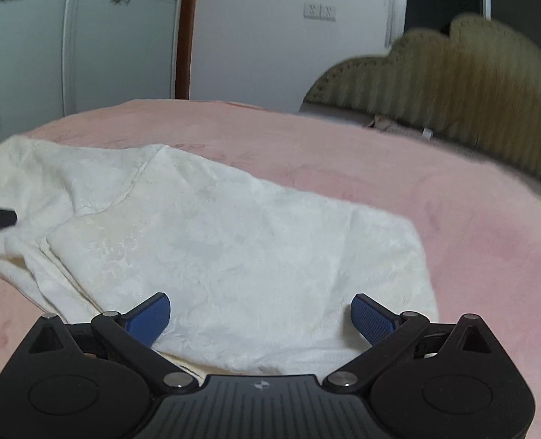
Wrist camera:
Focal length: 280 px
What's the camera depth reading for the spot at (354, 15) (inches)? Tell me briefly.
About 45.6 inches from the camera.
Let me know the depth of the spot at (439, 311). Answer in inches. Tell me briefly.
Estimated at 7.0 inches.
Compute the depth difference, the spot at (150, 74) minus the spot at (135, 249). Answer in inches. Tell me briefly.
Something like 44.5 inches.
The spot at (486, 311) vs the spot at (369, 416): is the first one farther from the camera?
yes
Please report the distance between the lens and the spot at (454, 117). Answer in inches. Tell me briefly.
Somewhere near 46.7 inches.
